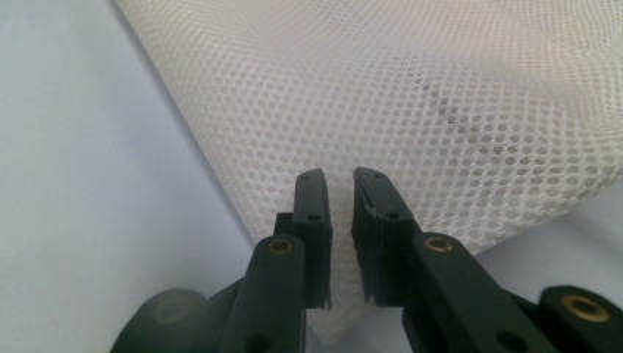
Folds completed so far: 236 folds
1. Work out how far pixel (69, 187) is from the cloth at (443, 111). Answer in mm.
165
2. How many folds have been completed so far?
236 folds
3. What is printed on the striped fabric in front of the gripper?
The fabric isn't striped; it's plain mesh.
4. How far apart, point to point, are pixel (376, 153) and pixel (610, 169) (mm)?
76
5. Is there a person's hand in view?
No, there's no hand in view.
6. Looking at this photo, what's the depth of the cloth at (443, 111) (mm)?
140
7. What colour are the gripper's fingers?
The gripper's fingers are black.
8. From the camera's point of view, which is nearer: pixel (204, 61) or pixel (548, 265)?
pixel (548, 265)
